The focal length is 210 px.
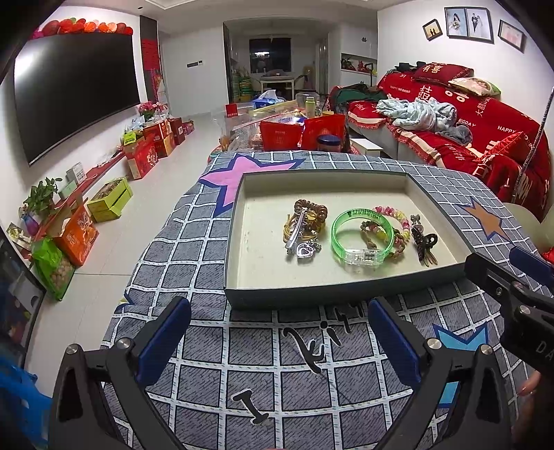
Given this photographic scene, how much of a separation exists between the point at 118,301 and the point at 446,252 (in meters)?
1.187

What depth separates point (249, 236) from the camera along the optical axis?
0.259 m

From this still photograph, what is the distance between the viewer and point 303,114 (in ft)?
3.293

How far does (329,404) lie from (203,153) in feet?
7.735

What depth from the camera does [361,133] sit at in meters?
1.967

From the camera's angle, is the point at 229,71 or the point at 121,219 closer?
the point at 121,219

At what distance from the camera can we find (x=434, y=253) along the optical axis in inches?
8.83

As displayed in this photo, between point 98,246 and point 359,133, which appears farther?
point 359,133

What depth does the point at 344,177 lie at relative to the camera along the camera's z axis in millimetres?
323

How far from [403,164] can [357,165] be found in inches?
5.24

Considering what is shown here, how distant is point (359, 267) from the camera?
0.217 m

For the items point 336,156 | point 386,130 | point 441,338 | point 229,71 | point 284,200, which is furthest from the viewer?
point 229,71

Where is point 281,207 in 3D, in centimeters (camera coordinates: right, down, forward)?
(0.3, -4.2, 30.0)

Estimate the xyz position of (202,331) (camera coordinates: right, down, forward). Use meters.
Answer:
(-0.069, 0.084, 0.170)

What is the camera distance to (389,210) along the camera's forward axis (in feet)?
0.909

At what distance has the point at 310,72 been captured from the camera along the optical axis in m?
4.292

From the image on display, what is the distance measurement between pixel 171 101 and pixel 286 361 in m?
5.072
